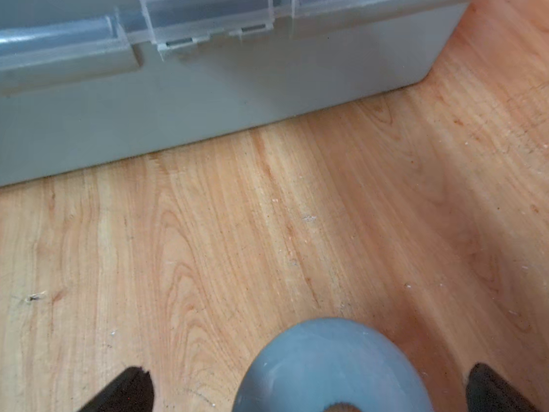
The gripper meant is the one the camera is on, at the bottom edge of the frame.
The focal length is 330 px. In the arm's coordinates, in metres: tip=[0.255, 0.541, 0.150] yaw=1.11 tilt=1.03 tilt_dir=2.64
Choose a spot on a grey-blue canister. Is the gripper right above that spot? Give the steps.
Grey-blue canister: pixel (334, 409)
Going straight down, the gripper lands at: (303, 390)
Gap right in the image ≈ 0.011 m
Gap up in the image ≈ -0.006 m
Image right, in the arm's axes = (cos(yaw), sin(yaw)) = (cos(1.11), sin(1.11)) = (0.445, 0.896)
Image up, in the arm's axes = (-sin(yaw), cos(yaw)) = (-0.896, 0.445)
Move = gap right × image right + gap up × image up = 0.011 × (0.445, 0.896) + (-0.006) × (-0.896, 0.445) = (0.010, 0.007) m
Goal = tip + move = (0.255, 0.541) + (0.010, 0.007) = (0.265, 0.548) m
Length of the move = √(0.010² + 0.007²) = 0.012 m
Lined up (within 0.02 m)? 0.012 < 0.02, so yes
